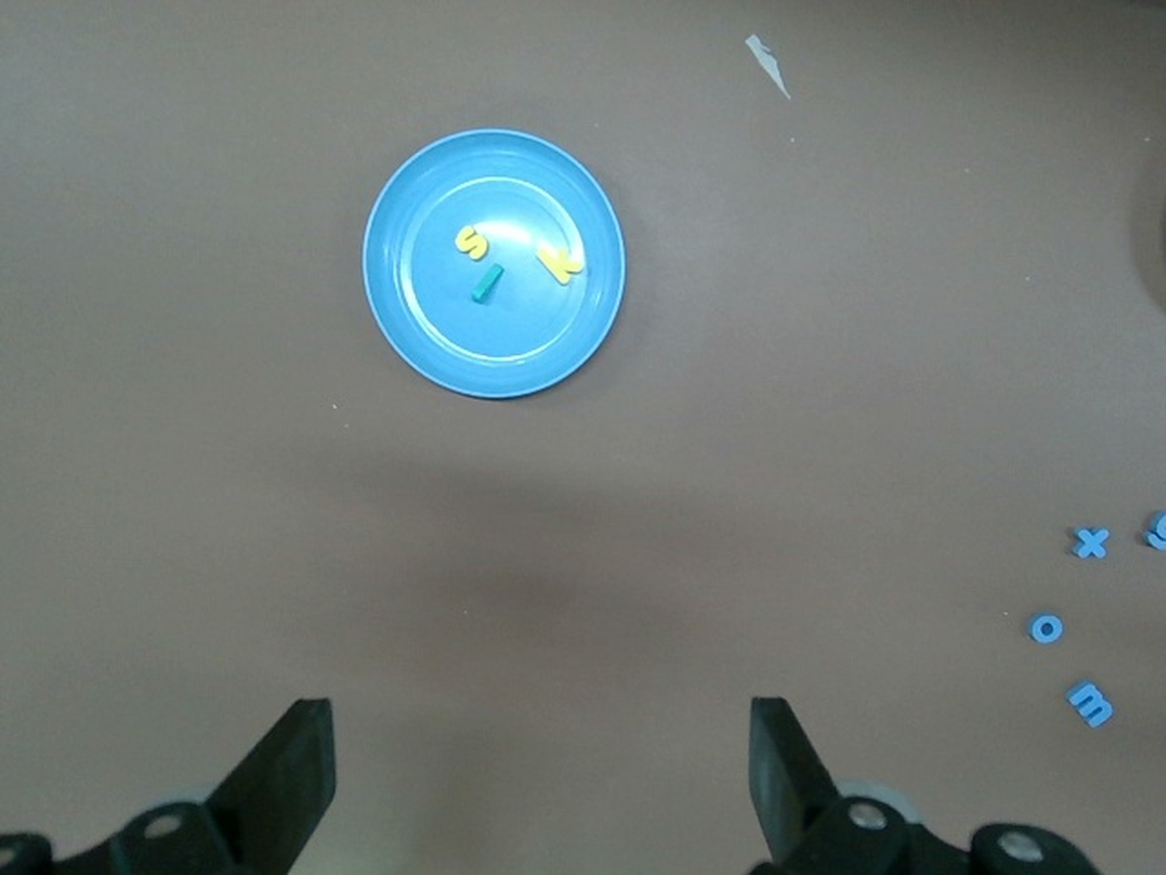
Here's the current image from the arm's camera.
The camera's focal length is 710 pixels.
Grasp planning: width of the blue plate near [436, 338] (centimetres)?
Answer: I'd estimate 19.9 cm.
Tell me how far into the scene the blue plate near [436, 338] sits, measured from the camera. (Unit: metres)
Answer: I'd say 0.554 m.
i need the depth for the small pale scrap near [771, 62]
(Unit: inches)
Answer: That's 20.7 in.
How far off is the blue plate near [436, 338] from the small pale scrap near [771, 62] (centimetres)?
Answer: I get 32.8 cm.
